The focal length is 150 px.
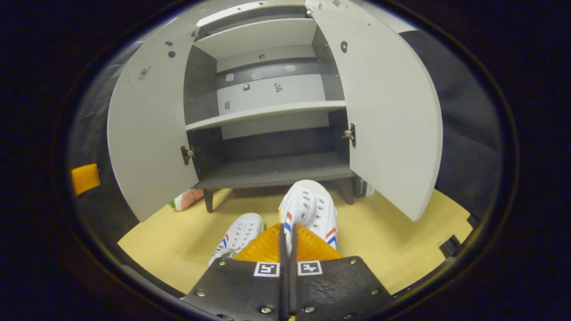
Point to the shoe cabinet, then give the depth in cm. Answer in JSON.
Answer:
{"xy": [272, 171], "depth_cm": 45.0}

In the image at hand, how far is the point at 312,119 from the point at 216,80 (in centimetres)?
50.8

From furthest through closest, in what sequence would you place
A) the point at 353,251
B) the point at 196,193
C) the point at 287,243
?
the point at 196,193 > the point at 353,251 > the point at 287,243

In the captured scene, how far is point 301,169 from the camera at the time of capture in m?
0.45

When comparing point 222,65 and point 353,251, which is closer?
point 353,251

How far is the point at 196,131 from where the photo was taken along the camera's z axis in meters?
0.42

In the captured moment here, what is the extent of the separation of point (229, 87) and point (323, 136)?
1.702 ft

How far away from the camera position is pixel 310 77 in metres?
0.55

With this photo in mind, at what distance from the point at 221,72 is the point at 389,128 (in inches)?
27.70

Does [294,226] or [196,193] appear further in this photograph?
[196,193]

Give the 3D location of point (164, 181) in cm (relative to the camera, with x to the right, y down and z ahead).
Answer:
(-32.1, 5.3, 27.1)

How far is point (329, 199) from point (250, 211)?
0.36m

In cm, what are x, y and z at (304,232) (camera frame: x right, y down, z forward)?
(1.8, 7.3, 12.1)

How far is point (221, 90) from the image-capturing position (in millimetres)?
536

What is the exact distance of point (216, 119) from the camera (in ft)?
1.13

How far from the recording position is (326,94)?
553 mm

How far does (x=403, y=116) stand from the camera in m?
0.15

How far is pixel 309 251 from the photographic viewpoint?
0.289ft
